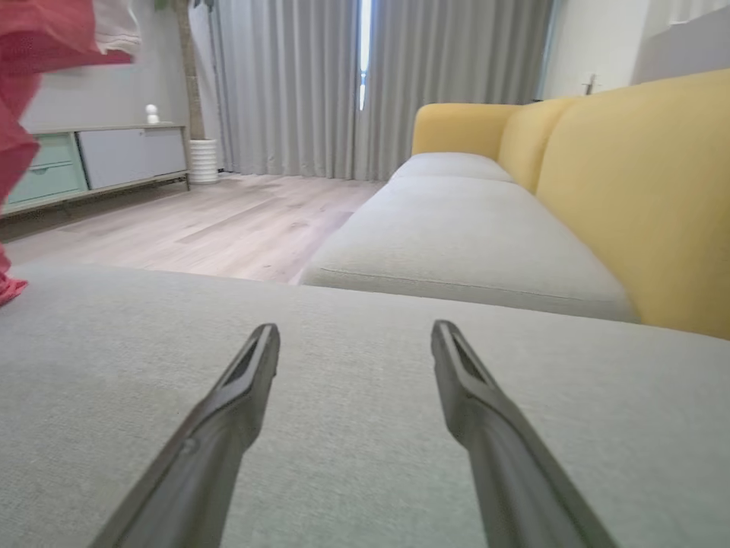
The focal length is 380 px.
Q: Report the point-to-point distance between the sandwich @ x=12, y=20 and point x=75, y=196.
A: The camera can't see the sandwich from here.
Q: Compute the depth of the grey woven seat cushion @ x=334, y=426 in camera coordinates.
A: 241 mm from the camera.
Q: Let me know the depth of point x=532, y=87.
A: 3249 mm or so.
